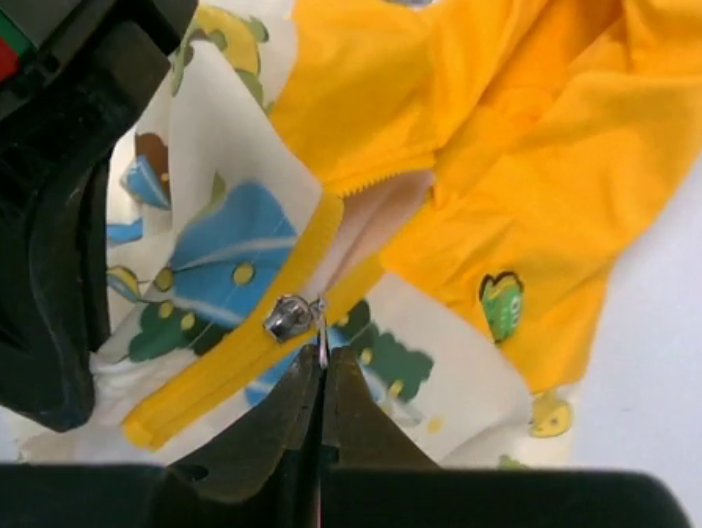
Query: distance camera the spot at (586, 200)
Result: Around 333 millimeters
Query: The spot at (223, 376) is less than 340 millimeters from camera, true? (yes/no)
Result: Yes
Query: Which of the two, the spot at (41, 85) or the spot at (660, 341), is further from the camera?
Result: The spot at (660, 341)
